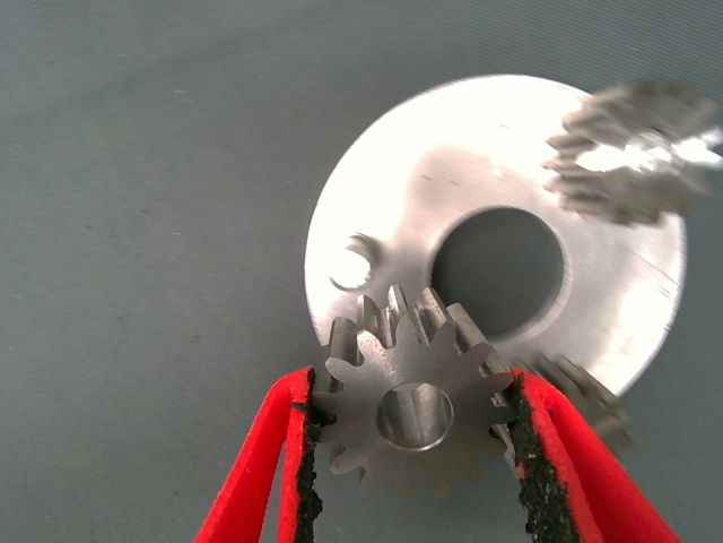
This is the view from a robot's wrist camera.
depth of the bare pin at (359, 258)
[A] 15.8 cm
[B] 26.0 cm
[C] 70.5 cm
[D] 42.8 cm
A
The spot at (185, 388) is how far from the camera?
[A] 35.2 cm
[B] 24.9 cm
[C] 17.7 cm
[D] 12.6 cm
C
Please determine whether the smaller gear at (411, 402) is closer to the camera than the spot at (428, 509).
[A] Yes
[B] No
A
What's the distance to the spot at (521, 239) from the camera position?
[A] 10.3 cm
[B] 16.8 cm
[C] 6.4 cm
B
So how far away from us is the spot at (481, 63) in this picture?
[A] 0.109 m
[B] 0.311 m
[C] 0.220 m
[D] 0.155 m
D
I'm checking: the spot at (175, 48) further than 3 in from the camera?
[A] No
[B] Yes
B
